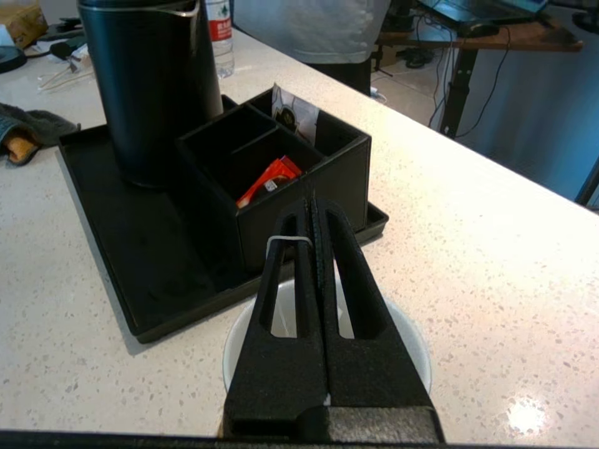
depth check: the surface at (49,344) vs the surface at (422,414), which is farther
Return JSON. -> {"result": "surface at (49,344)"}
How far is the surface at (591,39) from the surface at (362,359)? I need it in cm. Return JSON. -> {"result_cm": 149.3}
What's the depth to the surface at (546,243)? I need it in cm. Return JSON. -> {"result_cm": 37.5}
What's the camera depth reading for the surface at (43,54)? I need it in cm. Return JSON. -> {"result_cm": 81.0}
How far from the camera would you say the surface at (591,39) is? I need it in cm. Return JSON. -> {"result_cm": 119.0}
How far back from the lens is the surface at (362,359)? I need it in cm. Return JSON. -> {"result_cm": 7.5}
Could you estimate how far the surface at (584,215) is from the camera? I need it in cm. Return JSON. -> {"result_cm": 40.5}
